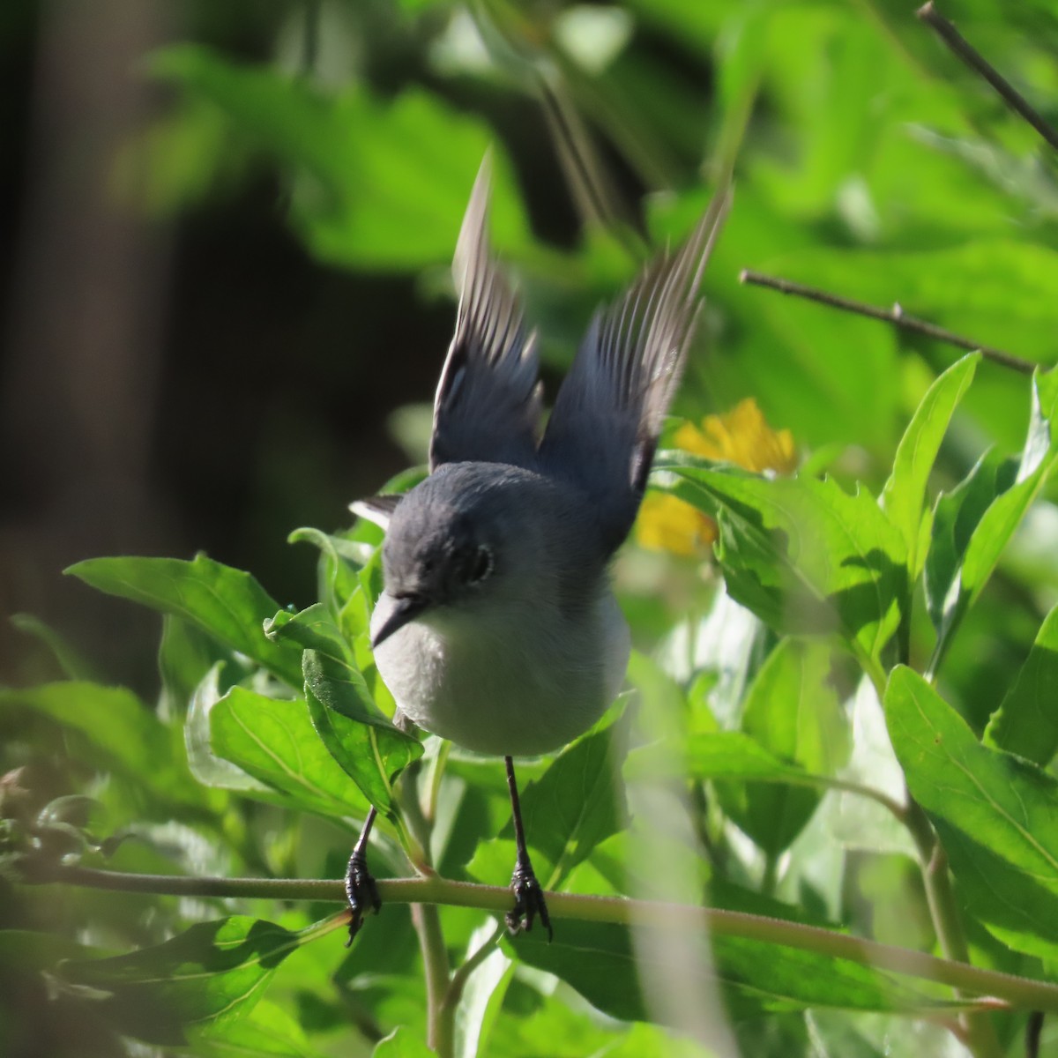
| width (the bird) | 3.6 centimeters. |
| the bird end-to-end length | 11.2 centimeters. |
| depth reading for the bird | 30.4 centimeters. |
| the sunlit leaf near (730, 972) depth value | 27.7 centimeters. |
